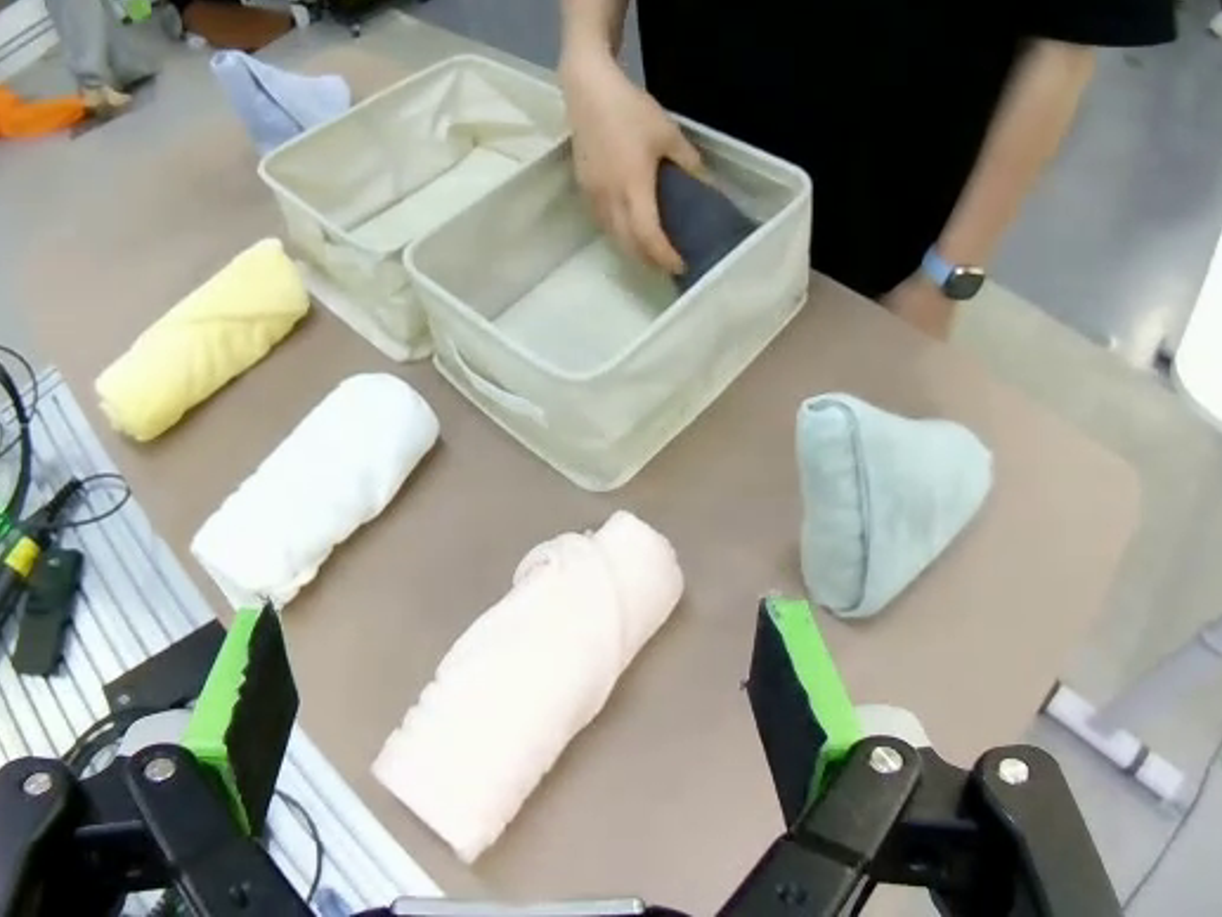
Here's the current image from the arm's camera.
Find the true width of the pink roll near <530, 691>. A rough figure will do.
10 cm

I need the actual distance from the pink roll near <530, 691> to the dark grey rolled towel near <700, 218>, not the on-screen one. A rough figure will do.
40 cm

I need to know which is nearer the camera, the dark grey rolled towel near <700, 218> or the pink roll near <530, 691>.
the pink roll

